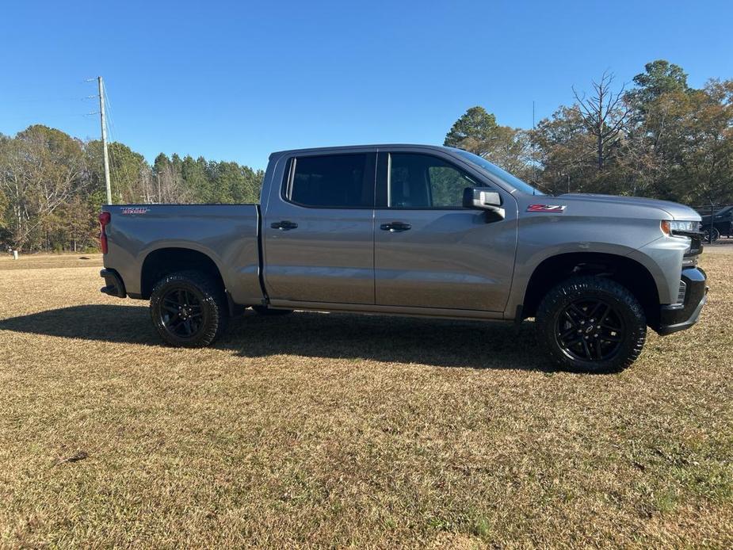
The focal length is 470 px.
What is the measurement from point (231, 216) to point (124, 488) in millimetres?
2809

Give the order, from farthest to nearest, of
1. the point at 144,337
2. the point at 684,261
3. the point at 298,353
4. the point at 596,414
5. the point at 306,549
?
the point at 144,337, the point at 298,353, the point at 684,261, the point at 596,414, the point at 306,549

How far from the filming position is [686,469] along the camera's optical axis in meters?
2.37

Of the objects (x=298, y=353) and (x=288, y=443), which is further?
(x=298, y=353)

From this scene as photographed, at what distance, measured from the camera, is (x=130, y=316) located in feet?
21.5

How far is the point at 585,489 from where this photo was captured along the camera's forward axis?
2227 mm

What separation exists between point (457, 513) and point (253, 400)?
5.90ft

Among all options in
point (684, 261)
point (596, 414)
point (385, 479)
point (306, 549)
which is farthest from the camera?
point (684, 261)

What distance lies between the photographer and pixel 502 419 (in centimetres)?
299

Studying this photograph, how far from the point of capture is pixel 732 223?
22156 millimetres

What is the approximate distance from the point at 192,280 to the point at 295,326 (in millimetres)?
1470

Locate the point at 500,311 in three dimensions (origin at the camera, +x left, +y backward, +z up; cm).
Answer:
(-114, -400, -31)

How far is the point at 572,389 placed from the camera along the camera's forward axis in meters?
3.47

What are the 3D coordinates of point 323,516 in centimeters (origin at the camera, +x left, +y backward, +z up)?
(19, -207, -106)

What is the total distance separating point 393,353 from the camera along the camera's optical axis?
176 inches

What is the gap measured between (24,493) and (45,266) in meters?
23.3

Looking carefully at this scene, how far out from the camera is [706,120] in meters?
30.2

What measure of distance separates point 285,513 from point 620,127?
38037mm

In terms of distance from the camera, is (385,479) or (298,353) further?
(298,353)

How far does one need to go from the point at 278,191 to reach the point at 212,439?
253 centimetres

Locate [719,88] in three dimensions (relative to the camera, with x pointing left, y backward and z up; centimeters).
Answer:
(-2302, -3064, 1218)

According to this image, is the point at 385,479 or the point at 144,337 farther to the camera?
the point at 144,337

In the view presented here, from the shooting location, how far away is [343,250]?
14.0 ft
